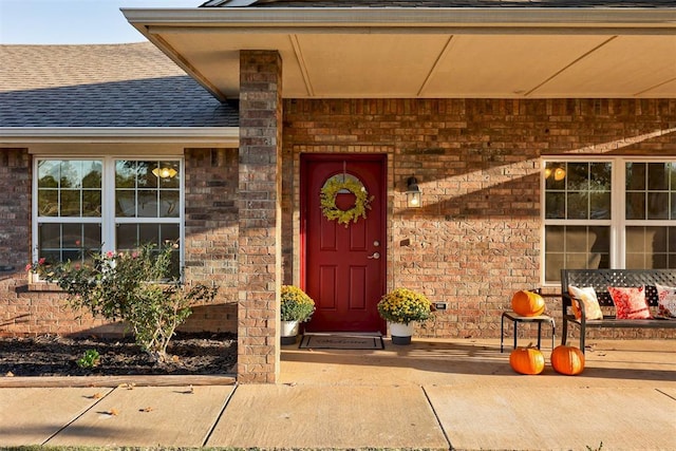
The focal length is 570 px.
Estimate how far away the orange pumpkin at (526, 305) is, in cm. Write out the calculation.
Edges: (511, 303), (545, 303)
Real size ≈ 39.1 cm
Apparent size = 545 − 511 = 34 px
Distance = focal length × real size / apparent size = 570 × 39.1 / 34 = 655.5 cm
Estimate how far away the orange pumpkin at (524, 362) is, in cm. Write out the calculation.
Edges: (509, 361), (545, 361)
Real size ≈ 35.4 cm
Apparent size = 545 − 509 = 36 px
Distance = focal length × real size / apparent size = 570 × 35.4 / 36 = 560.5 cm
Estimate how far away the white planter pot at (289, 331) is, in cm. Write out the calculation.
Edges: (289, 321), (289, 345)
Real size ≈ 29.2 cm
Apparent size = 345 − 321 = 24 px
Distance = focal length × real size / apparent size = 570 × 29.2 / 24 = 693.5 cm
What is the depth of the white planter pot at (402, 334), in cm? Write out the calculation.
Edges: (388, 327), (413, 327)
Real size ≈ 29.8 cm
Apparent size = 413 − 388 = 25 px
Distance = focal length × real size / apparent size = 570 × 29.8 / 25 = 679.4 cm
